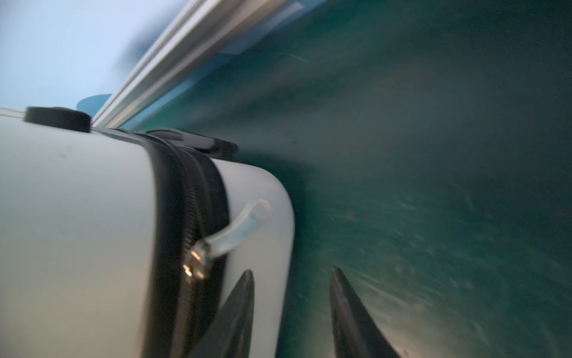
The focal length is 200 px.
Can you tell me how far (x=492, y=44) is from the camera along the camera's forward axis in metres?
0.113

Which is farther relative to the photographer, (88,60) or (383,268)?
(88,60)

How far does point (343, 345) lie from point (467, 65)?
154 millimetres

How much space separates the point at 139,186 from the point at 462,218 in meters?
0.170

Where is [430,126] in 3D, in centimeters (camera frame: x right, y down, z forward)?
(9.2, -2.4, 12.8)

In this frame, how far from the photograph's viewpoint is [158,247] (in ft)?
0.291

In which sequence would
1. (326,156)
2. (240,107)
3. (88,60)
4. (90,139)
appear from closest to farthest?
(90,139)
(326,156)
(240,107)
(88,60)

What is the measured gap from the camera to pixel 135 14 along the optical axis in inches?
9.60

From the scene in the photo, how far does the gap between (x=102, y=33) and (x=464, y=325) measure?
0.460 metres

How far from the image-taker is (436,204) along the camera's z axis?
12.2cm

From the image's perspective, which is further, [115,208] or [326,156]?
[326,156]

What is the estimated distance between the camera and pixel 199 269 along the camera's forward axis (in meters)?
0.092

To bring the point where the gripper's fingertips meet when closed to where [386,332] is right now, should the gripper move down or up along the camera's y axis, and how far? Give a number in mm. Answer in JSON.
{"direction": "down", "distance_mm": 51}

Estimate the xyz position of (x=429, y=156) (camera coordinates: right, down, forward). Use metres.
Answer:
(0.090, -0.006, 0.127)

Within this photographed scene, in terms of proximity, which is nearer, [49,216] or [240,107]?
[49,216]

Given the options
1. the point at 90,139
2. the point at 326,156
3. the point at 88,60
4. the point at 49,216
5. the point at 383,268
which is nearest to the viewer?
the point at 49,216

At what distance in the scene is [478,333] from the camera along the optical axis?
0.346 ft

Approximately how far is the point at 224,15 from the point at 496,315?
0.248 meters

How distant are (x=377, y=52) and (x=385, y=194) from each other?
0.334 ft

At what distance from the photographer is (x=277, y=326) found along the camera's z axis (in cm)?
15.0

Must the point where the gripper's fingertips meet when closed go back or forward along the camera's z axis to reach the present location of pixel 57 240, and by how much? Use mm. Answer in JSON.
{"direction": "back", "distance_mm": 21}

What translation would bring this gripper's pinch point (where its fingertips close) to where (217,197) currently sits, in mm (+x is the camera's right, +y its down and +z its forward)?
(-37, -35, 15)

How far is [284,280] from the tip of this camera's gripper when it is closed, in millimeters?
64

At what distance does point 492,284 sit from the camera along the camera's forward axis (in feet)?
0.340

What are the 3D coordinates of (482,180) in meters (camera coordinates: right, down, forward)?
(0.108, 0.007, 0.110)

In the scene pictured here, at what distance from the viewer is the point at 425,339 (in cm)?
11.8

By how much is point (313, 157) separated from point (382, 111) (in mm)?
64
